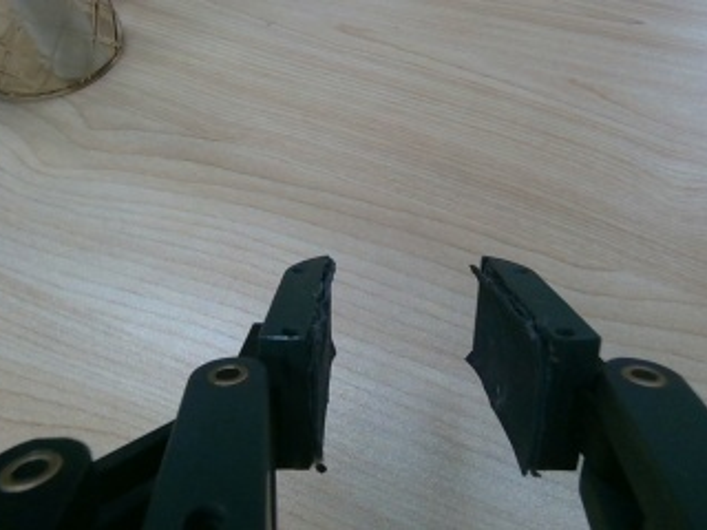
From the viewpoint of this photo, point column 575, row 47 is 226 millimetres away.
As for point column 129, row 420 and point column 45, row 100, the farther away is point column 45, row 100.
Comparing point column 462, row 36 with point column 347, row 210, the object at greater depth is point column 462, row 36.
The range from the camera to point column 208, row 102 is 217 millimetres.
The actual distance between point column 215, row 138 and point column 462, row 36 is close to 130 millimetres.
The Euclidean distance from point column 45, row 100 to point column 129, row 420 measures 164 millimetres.
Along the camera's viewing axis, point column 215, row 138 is 205 millimetres out.
